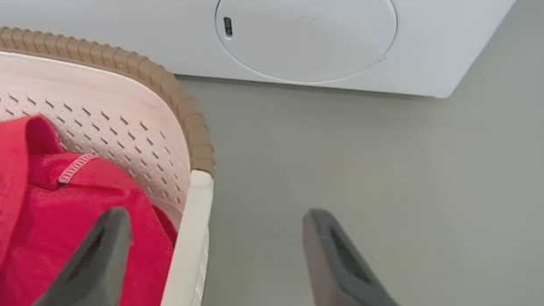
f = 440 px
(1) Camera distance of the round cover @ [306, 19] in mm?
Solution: 336 mm
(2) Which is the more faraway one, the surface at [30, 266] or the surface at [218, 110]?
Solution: The surface at [218, 110]
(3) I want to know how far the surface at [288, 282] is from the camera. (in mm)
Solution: 330 mm
